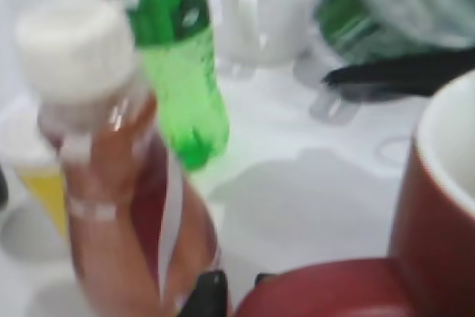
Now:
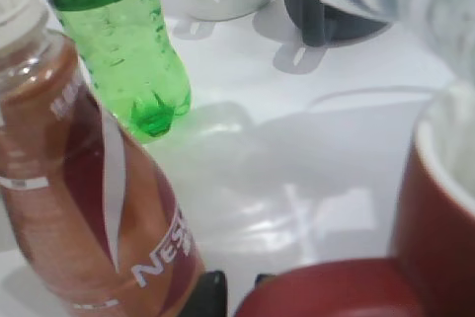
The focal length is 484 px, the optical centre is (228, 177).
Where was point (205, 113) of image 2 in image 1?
[240, 153]
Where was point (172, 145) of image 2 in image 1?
[207, 180]
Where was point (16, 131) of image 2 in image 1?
[98, 165]
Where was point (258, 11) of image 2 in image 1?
[298, 60]
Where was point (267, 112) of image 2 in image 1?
[300, 158]
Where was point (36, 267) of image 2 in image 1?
[85, 288]
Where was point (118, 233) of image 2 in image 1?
[167, 266]
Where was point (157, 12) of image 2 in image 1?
[210, 56]
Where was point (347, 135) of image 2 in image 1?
[376, 191]
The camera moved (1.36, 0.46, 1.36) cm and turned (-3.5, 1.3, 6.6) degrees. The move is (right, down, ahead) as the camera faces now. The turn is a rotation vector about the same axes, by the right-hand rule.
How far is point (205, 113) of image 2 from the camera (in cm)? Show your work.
Same point in image 1: (240, 153)
Lens distortion: small
With the camera's turn undone = (240, 153) rotated by (3.5, -1.3, -6.6) degrees = (225, 123)
Parallax in x = 225 − 205 = 20 px
Pixels from centre = 225 − 228 = -3 px
Depth = (focal length × move right − pixels from centre × move ahead) ÷ parallax = (484 × 1.36 − (-3) × 1.36) ÷ 20 = (658.24 − (-4.08)) ÷ 20 = 662.32 ÷ 20 = 33.1 cm
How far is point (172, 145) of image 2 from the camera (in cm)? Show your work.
Same point in image 1: (207, 180)
Lens distortion: small
With the camera's turn undone = (207, 180) rotated by (3.5, -1.3, -6.6) degrees = (195, 153)
Parallax in x = 195 − 172 = 23 px
Pixels from centre = 195 − 228 = -33 px
Depth = (focal length × move right − pixels from centre × move ahead) ÷ parallax = (484 × 1.36 − (-33) × 1.36) ÷ 23 = (658.24 − (-44.88)) ÷ 23 = 703.12 ÷ 23 = 30.6 cm
